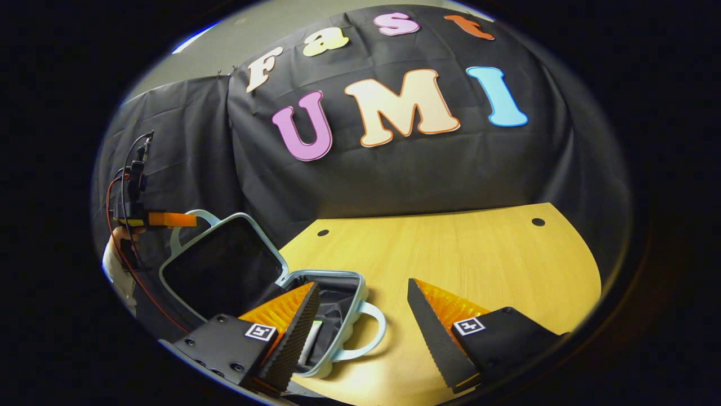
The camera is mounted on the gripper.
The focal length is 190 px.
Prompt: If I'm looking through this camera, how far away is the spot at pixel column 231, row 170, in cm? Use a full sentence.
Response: The depth of the spot at pixel column 231, row 170 is 79.6 cm.

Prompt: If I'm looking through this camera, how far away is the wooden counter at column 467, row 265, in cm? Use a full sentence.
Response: The depth of the wooden counter at column 467, row 265 is 39.6 cm.

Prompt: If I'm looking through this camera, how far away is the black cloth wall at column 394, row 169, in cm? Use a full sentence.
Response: The depth of the black cloth wall at column 394, row 169 is 64.8 cm.

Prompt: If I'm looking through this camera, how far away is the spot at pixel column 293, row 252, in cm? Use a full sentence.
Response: The depth of the spot at pixel column 293, row 252 is 66.9 cm.

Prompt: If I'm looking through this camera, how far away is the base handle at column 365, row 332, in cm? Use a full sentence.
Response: The depth of the base handle at column 365, row 332 is 28.8 cm.

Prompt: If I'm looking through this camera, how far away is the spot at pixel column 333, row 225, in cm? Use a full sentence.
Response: The depth of the spot at pixel column 333, row 225 is 79.3 cm.

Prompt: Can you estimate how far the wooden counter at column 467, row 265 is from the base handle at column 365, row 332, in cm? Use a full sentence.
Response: The wooden counter at column 467, row 265 lies at a distance from the base handle at column 365, row 332 of about 31.8 cm.

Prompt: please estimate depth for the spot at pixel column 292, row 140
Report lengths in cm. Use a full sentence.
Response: By my estimate, the spot at pixel column 292, row 140 is 68.9 cm from the camera.

